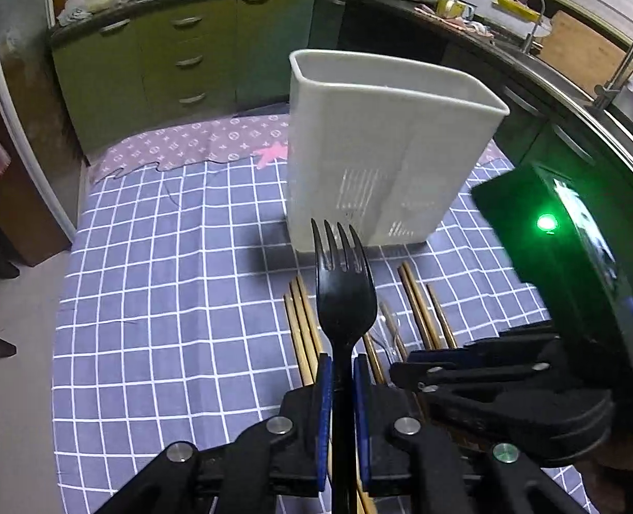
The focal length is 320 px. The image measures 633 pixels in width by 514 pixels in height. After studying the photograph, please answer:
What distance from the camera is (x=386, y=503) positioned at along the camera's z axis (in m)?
0.165

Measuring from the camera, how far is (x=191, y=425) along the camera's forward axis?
18.7cm

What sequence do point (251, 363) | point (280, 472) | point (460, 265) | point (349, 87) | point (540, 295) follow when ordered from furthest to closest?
point (460, 265)
point (251, 363)
point (349, 87)
point (540, 295)
point (280, 472)

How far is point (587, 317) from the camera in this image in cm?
7.0

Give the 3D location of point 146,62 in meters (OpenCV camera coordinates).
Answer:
(-0.804, -0.922, 1.125)

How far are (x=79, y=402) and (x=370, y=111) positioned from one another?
29.1 centimetres

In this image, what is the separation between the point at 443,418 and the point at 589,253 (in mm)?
84

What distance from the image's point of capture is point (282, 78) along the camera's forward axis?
5.246 ft

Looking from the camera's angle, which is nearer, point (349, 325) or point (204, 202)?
point (349, 325)

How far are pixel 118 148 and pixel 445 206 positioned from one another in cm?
40.7

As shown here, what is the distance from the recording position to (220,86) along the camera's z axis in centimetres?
146.1

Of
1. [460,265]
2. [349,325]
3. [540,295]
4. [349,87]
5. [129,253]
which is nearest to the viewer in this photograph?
[540,295]

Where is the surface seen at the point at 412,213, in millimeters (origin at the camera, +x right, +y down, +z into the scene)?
(79, -37, 254)

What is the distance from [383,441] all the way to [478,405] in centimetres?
4.9

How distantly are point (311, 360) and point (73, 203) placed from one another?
1.425 metres

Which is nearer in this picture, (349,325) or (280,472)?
(280,472)

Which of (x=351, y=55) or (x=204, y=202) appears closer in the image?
(x=351, y=55)

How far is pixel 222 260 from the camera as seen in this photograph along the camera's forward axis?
26.7 cm

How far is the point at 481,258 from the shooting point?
0.987 feet

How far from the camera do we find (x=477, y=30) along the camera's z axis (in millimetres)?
793

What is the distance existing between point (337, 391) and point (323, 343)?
0.123 metres

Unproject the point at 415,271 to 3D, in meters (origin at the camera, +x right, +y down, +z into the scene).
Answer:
(0.090, 0.012, 0.280)

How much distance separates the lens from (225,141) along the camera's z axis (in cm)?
36.4
